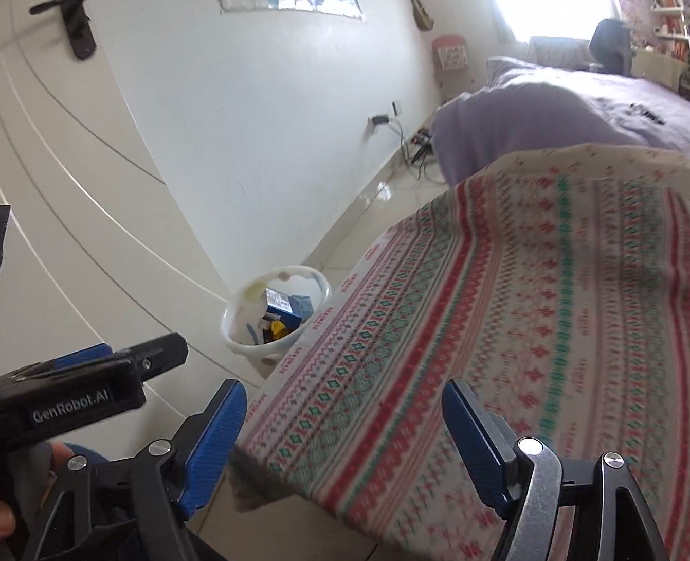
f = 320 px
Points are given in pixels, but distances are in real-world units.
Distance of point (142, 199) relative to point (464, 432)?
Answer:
0.508 m
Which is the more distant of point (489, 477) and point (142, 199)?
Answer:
Point (142, 199)
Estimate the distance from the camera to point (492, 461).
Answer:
0.065 m
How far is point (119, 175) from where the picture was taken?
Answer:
0.369 m
